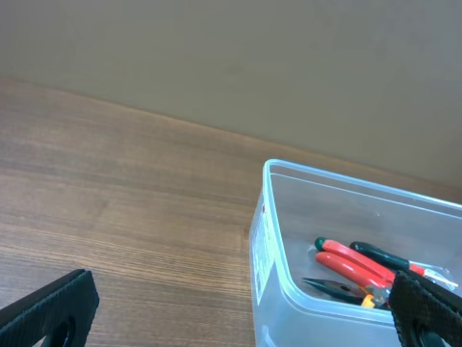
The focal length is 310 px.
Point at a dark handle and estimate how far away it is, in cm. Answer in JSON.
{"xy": [390, 260], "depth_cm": 37.0}
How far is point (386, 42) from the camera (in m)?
0.544
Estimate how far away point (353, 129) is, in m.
0.629
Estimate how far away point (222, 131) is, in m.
0.610
